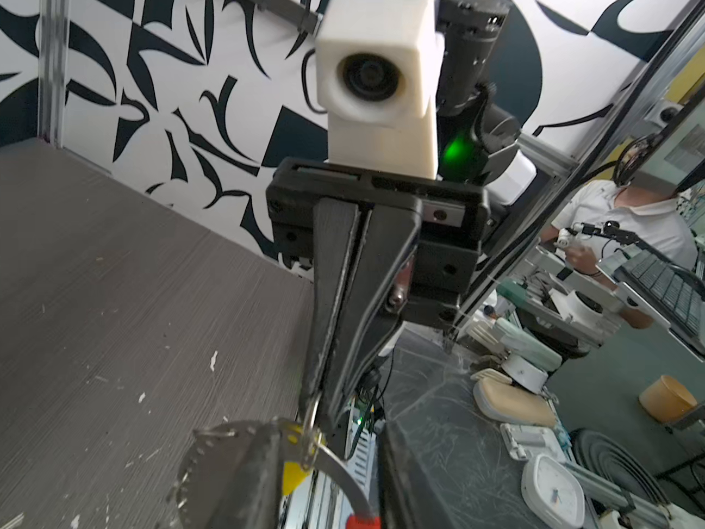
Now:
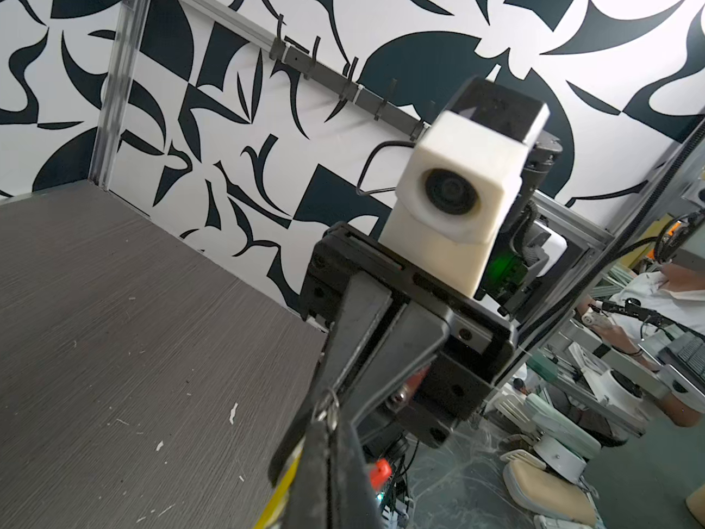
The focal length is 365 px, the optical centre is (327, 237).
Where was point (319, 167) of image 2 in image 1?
[284, 109]
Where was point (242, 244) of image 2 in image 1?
[212, 196]
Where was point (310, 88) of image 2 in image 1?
[266, 21]
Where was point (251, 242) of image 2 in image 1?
[220, 192]
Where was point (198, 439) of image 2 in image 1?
[180, 388]
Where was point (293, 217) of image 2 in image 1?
[261, 164]
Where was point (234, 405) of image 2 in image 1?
[214, 353]
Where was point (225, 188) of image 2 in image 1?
[187, 137]
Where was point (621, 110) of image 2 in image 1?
[589, 29]
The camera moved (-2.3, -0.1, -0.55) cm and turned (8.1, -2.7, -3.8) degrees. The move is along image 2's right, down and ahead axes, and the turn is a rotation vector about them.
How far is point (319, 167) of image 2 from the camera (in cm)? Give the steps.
In image 1: (284, 109)
Lens distortion: small, but non-square pixels can throw off triangulation
Depth: about 77.0 cm
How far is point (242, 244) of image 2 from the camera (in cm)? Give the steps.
In image 1: (212, 196)
Lens distortion: small
With the camera's turn undone = (212, 196) rotated by (-8.1, 2.7, 3.8) degrees = (233, 241)
Disparity in x = 233 - 242 = -9 px, too small to triangulate
Depth: about 87.9 cm
